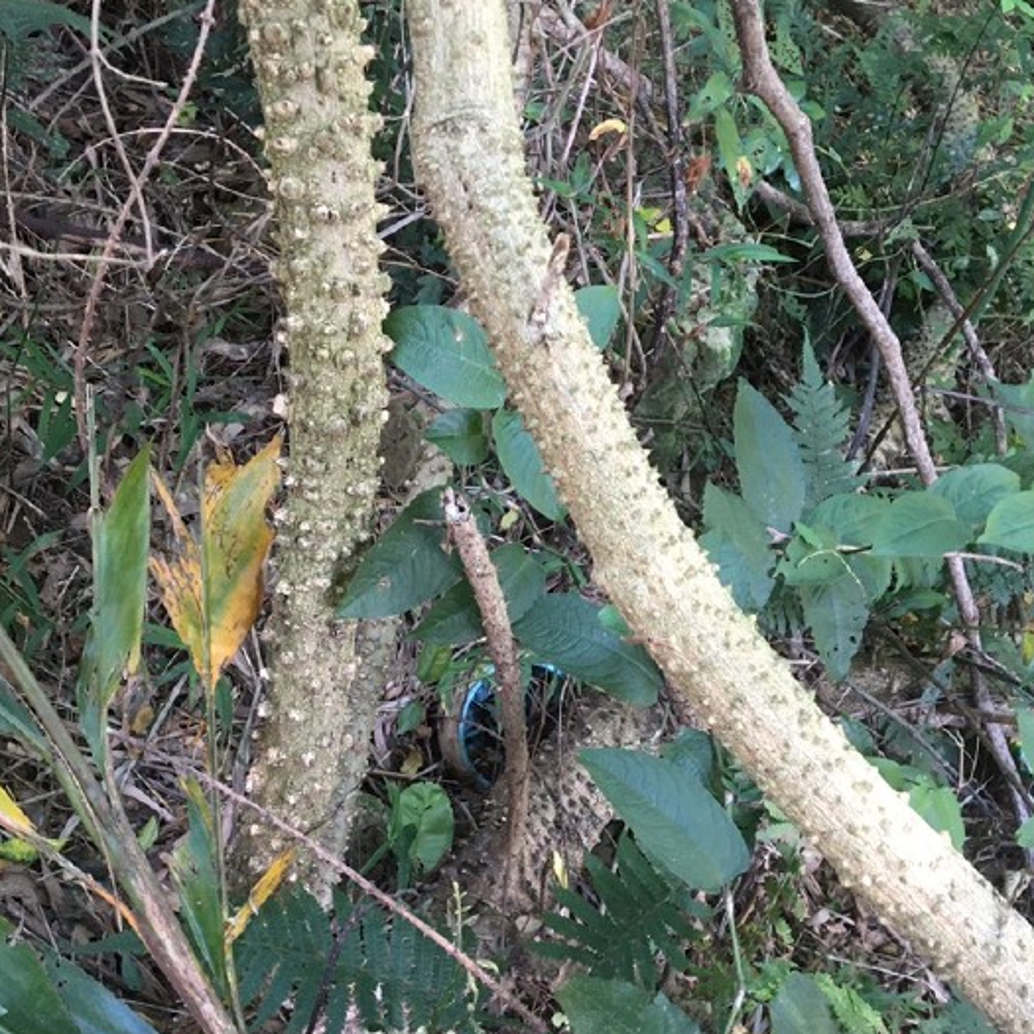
front-most of the fern frond at pixel (x=345, y=969), the green leaf at pixel (x=119, y=583): The green leaf.
depth at the bare stick at pixel (x=503, y=668): 922 millimeters.
nearer item, the yellow leaf at pixel (x=219, y=560) vs the point at (x=34, y=538): The yellow leaf at pixel (x=219, y=560).
